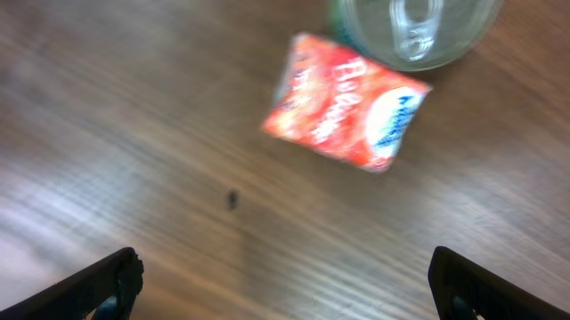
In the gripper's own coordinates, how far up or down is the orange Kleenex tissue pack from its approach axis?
Up 35 mm.
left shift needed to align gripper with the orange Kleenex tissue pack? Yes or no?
No.
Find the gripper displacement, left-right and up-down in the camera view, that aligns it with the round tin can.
Right 62 mm, up 66 mm.
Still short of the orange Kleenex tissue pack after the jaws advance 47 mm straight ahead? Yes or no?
Yes.
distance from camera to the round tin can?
Approx. 136 mm.
